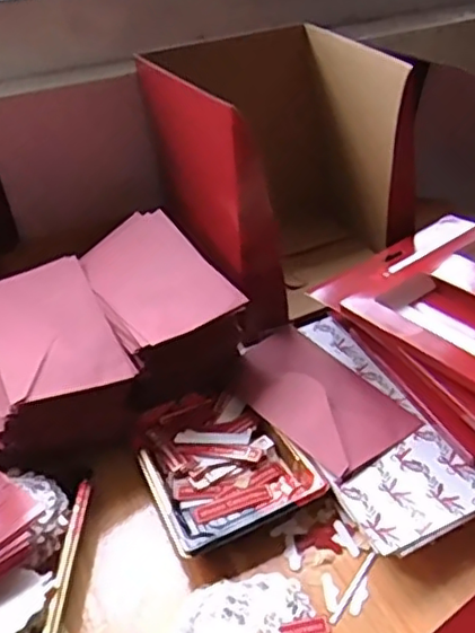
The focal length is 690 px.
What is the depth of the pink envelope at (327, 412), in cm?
58.0
